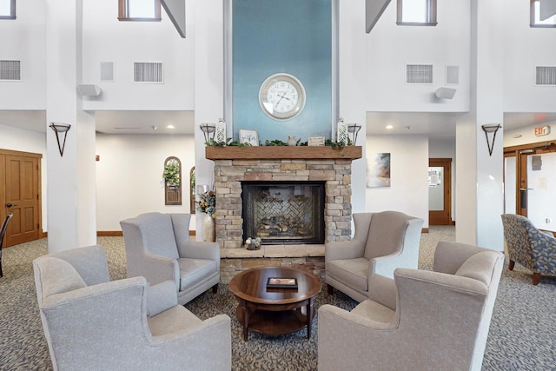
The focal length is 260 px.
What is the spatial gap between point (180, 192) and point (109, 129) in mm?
2081

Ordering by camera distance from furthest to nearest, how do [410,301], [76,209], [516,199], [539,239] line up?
[516,199], [76,209], [539,239], [410,301]

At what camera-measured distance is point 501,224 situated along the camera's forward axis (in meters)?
4.47

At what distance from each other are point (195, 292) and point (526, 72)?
6.41 meters

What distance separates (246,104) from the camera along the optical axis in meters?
4.13

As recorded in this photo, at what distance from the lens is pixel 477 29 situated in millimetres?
4453

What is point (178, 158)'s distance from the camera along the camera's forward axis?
6336 mm

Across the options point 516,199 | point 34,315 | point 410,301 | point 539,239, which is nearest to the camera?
point 410,301

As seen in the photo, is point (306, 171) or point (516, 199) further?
point (516, 199)

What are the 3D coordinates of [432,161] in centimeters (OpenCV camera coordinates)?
(449, -71, 749)

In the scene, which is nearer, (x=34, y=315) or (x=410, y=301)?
(x=410, y=301)

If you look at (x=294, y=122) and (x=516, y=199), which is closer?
(x=294, y=122)

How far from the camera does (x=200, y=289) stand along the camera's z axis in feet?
9.07

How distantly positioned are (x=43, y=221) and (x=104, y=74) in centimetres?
440

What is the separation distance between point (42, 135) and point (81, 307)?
7253 mm

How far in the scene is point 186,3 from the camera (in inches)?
168

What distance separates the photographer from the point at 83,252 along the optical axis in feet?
5.41

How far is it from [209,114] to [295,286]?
3.07 m

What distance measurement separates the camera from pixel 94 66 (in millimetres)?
4324

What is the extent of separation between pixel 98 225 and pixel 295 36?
6.11m

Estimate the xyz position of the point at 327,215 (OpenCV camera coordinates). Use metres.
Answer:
(0.72, 0.45, 3.79)

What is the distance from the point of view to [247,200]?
391 cm

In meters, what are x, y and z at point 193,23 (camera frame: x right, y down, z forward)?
(-1.40, -2.66, 4.24)
